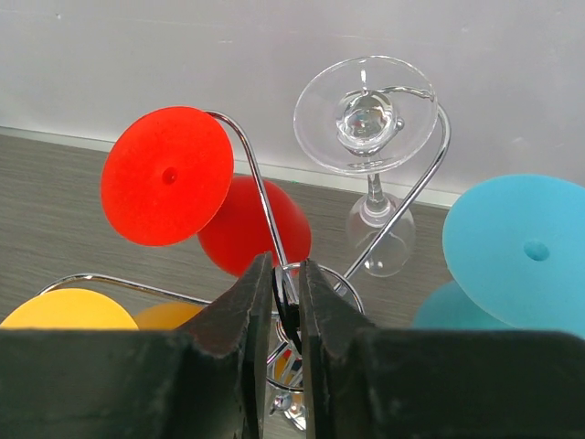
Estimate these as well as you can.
nearer the camera, the point at <250, 306> or the point at <29, 29> = The point at <250, 306>.
the point at <352, 36> depth from viewpoint = 0.36 metres.
depth of the point at <494, 48> = 0.34 metres.
the point at <144, 217> depth (from camera) = 0.20 metres.
camera-to-point at <8, 309> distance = 0.55 metres.
